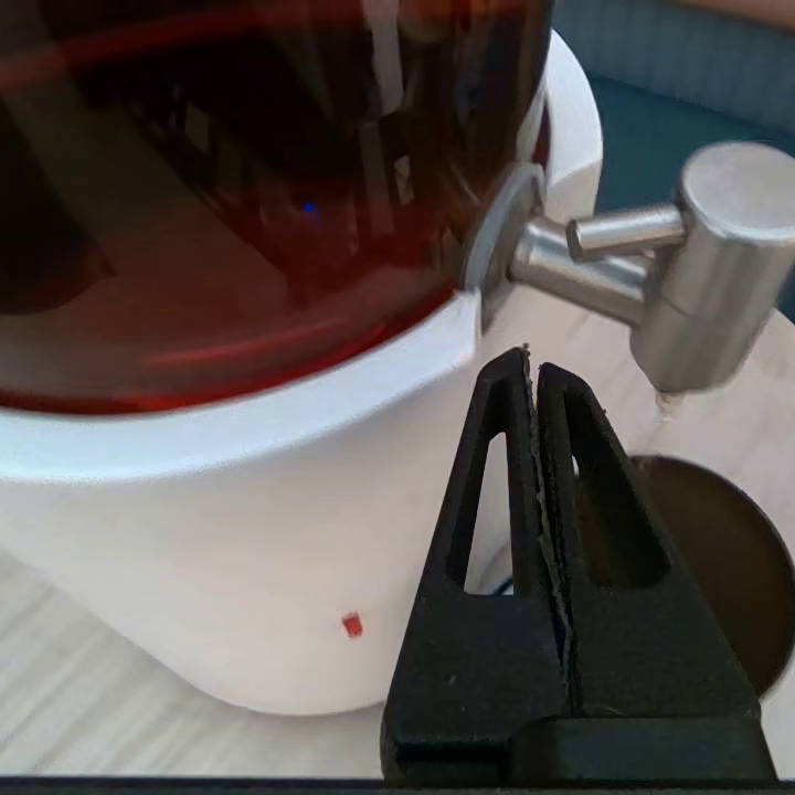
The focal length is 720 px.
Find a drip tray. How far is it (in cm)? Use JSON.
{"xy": [717, 522], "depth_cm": 21.3}
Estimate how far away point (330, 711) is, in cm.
31.5
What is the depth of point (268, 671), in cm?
25.2
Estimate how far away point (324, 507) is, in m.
0.158
